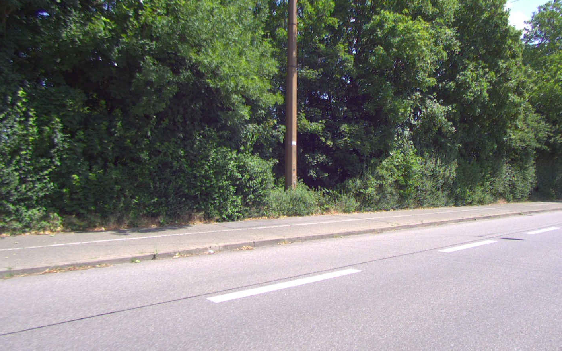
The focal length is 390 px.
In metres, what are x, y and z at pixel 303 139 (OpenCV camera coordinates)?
(1.34, -2.06, 23.58)

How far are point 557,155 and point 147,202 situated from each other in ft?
126

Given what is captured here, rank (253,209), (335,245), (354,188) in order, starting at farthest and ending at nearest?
(354,188) > (253,209) > (335,245)

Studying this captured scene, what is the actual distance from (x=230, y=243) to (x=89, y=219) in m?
4.21

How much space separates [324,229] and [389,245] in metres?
2.43

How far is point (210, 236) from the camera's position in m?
9.89

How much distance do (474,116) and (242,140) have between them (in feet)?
59.9

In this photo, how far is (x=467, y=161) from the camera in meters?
24.9

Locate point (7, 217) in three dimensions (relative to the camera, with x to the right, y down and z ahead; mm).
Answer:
(-6603, 970, 9500)

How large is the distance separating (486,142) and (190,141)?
20245 mm

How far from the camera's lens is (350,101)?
21474 mm

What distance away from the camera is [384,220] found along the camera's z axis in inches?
567

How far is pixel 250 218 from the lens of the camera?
1395cm

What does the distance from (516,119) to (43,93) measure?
27.3m

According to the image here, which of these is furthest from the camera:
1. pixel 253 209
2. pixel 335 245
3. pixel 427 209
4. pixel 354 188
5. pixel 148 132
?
pixel 427 209

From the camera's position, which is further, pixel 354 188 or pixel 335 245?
pixel 354 188

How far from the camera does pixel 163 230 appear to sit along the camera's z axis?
10.5 metres

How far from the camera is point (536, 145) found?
30.1 meters

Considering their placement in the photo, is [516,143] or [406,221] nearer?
[406,221]

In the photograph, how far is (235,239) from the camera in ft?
32.0

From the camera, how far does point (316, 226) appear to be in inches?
487

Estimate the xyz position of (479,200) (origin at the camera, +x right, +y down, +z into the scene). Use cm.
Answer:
(1291, 159, 2568)
